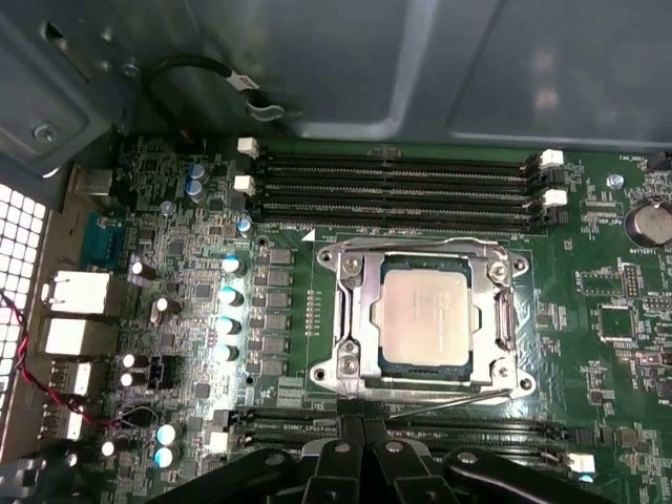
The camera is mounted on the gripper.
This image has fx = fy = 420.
So how far away from us is the thin lever @ 461,401 in this picture? Use a full sentence.
Along the camera's viewing axis, the thin lever @ 461,401 is 18.6 centimeters out.
Give the 3D distance separating point 279,418 and the thin lever @ 461,401. Use a full sentence.
The 3D distance between point 279,418 and the thin lever @ 461,401 comes to 8.2 centimeters.
Of the two, point 630,218 and point 376,54, which is closest to the camera? Use a full sentence.
Between point 376,54 and point 630,218, the nearer to the camera turns out to be point 376,54.
